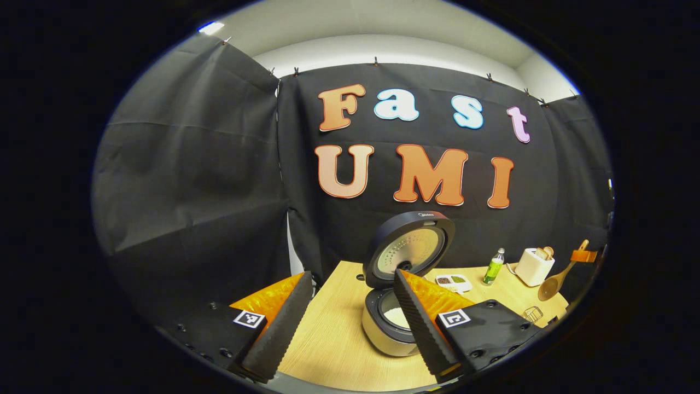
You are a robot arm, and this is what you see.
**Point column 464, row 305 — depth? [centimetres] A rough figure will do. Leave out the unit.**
7

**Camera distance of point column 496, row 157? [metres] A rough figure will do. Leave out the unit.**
0.64

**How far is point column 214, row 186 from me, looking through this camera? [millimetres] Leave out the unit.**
524

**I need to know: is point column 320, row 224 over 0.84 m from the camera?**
Yes.

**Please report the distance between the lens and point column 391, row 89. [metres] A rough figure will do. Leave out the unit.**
0.77

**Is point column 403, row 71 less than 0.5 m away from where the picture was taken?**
No.

